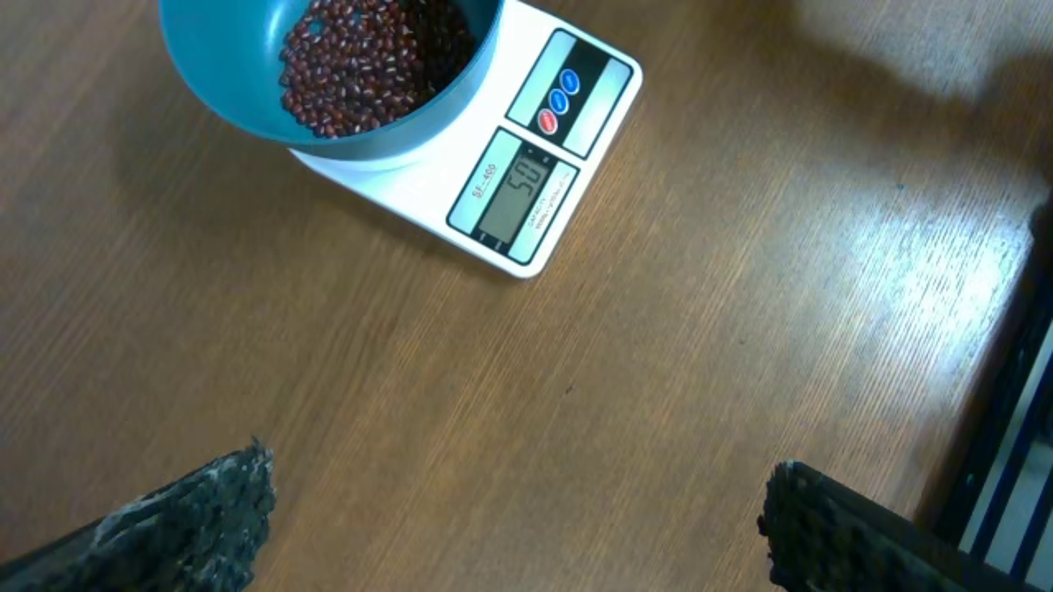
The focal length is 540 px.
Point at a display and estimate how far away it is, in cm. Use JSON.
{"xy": [524, 180], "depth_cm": 31.7}
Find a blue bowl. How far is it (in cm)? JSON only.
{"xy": [224, 33], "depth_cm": 28.1}
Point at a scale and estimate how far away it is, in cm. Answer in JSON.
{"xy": [487, 186], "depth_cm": 31.5}
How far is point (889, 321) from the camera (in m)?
0.312
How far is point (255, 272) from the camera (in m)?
0.335
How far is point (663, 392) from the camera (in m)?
0.311
